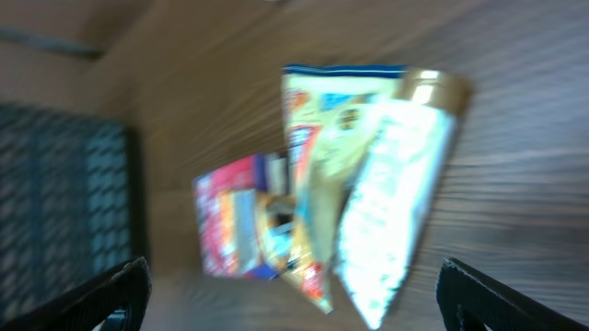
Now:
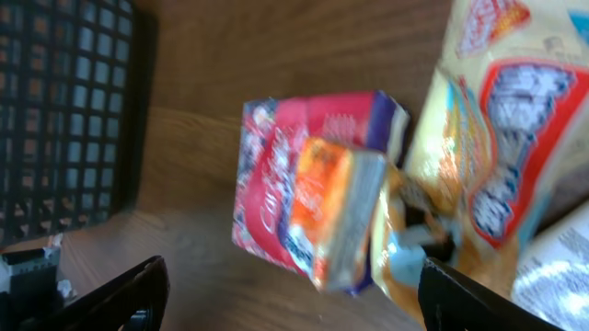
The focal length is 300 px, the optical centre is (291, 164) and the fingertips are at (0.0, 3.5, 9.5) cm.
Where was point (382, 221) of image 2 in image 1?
[265, 226]
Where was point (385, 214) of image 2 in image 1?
[265, 221]
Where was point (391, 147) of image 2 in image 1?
[274, 182]
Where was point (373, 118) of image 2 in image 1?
[256, 168]
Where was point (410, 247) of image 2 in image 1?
[281, 234]
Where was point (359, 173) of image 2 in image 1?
[238, 203]
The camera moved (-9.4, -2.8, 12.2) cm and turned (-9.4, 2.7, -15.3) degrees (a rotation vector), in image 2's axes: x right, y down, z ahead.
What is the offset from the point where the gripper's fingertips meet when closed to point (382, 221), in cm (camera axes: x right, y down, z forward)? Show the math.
Match in image 1: (265, 226)
Lens distortion: small
Without the rotation = (265, 226) rotated by (9.4, -2.7, 15.3) degrees = (243, 166)
Parallax in x = 243 − 382 = -139 px
Pixels from centre = 243 − 291 = -48 px
Depth = (focal length × move right − pixels from centre × move ahead) / parallax = (300 × (-9.4) − (-48) × 12.2) / (-139) = (-2820 − (-585.6)) / (-139) = -2234.4 / (-139) = 16.1 cm
Right of the camera = (x − centre x) × depth / focal length = (382 − 291) × 16.1 / 300 = 4.9 cm
Down from the camera = (y − centre y) × depth / focal length = (221 − 164) × 16.1 / 300 = 3.1 cm
Offset = (right, down, depth) − fingertips = (4.9, 3.1, 16.1) − (0.0, 3.5, 9.5) = (4.9, -0.4, 6.6) cm
Would closing now pinch that exact spot? no
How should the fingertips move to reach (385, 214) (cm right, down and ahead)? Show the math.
Match in image 1: (265, 221)
Lens distortion: small
Without the rotation = (265, 221) rotated by (9.4, -2.7, 15.3) degrees = (244, 161)
Parallax in x = 244 − 385 = -141 px
Pixels from centre = 244 − 291 = -47 px
Depth = (focal length × move right − pixels from centre × move ahead) / parallax = (300 × (-9.4) − (-47) × 12.2) / (-141) = (-2820 − (-573.4)) / (-141) = -2246.6 / (-141) = 15.9 cm
Right of the camera = (x − centre x) × depth / focal length = (385 − 291) × 15.9 / 300 = 5.0 cm
Down from the camera = (y − centre y) × depth / focal length = (214 − 164) × 15.9 / 300 = 2.6 cm
Offset = (right, down, depth) − fingertips = (5.0, 2.6, 15.9) − (0.0, 3.5, 9.5) = (5.0, -0.9, 6.4) cm
Would closing now pinch that exact spot? no
